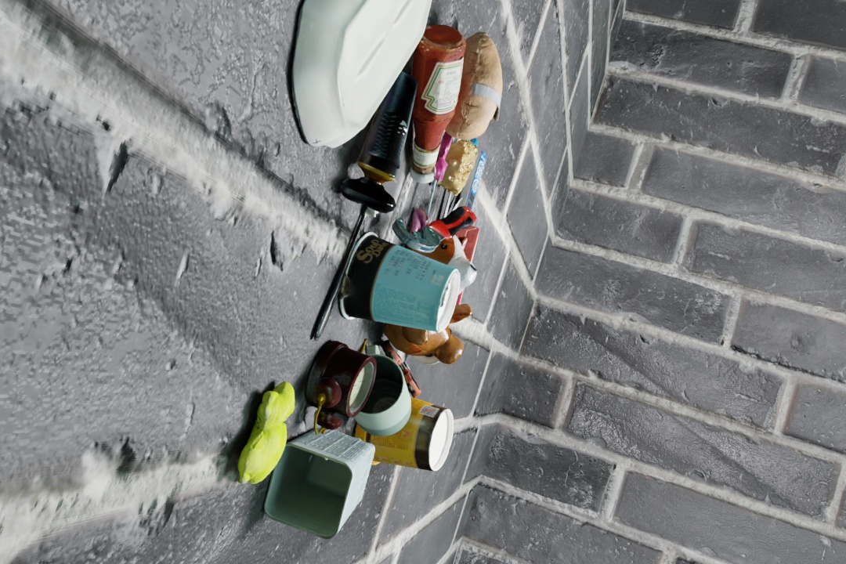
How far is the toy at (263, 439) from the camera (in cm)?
71.8
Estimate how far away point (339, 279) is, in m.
0.806
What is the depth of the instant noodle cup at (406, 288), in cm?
86.3
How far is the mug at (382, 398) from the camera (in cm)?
97.2
